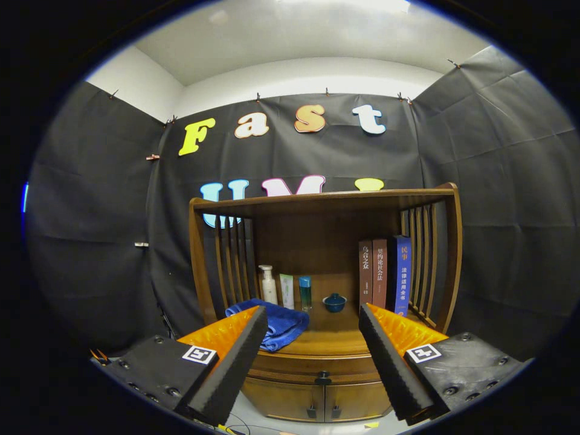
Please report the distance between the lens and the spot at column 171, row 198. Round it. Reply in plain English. The image puts the spot at column 171, row 198 at a depth of 118 cm.
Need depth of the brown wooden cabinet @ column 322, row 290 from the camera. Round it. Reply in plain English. From the viewpoint of this photo, the brown wooden cabinet @ column 322, row 290 is 66 cm away.
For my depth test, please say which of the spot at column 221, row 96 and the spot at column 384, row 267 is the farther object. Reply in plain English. As for the spot at column 221, row 96 and the spot at column 384, row 267, the farther away is the spot at column 221, row 96.
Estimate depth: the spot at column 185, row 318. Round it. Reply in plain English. The camera depth at the spot at column 185, row 318 is 112 cm.
